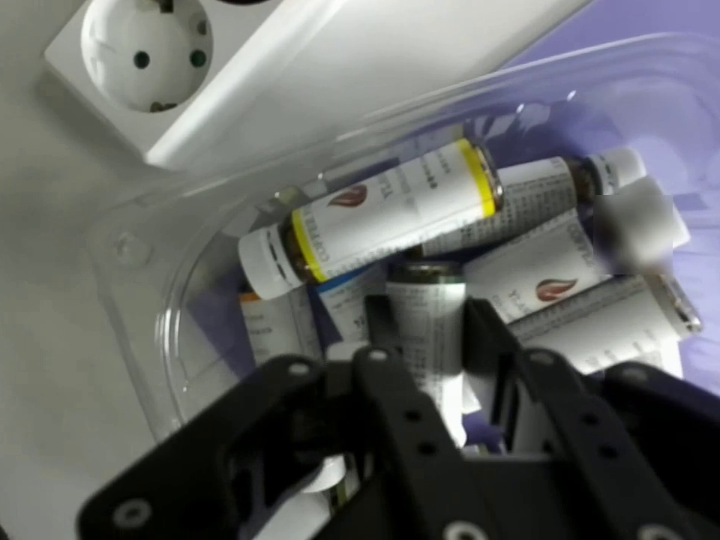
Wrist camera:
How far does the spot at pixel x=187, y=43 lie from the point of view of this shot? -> 0.179 meters
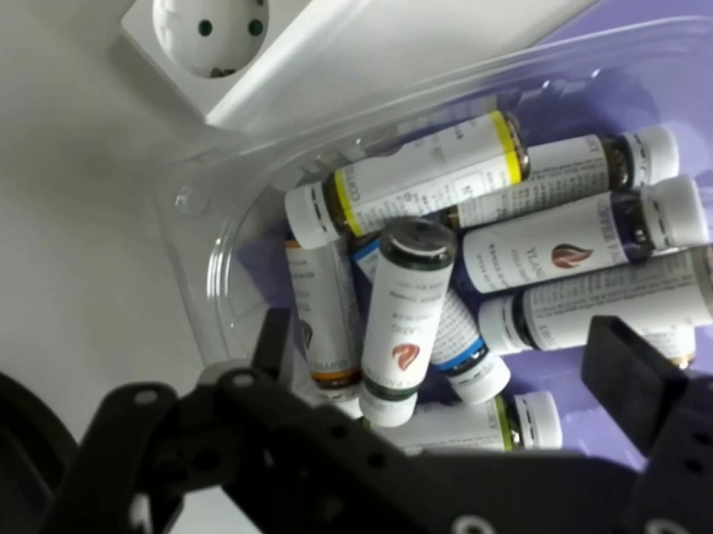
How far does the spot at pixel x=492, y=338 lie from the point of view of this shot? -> 0.204 meters
